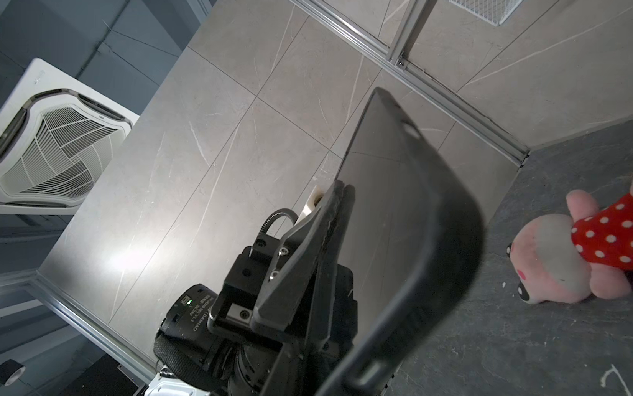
**Identify whichever of point column 507, row 13 and the pink plush toy near column 602, row 240 lies farther from the camera.**
Point column 507, row 13.

**I want to know how far point column 258, row 254 is from the camera.**
18.3 centimeters.

**Which has the larger depth value, point column 518, row 358 or point column 592, row 335?**
Point column 518, row 358.

**Give me the range from the camera to point column 134, row 140.**
71.8 centimeters.

**what's the real distance point column 258, row 254 to the pink plush toy near column 602, row 240**
39.2 centimeters.

**Tell me the distance from the viewpoint to point column 612, row 211.**
29.9 centimeters.

**Kindly provide the distance between point column 612, row 211 and point column 507, row 13.**
26.3 centimeters.

**please estimate depth for point column 475, row 89**
63.0 centimeters.

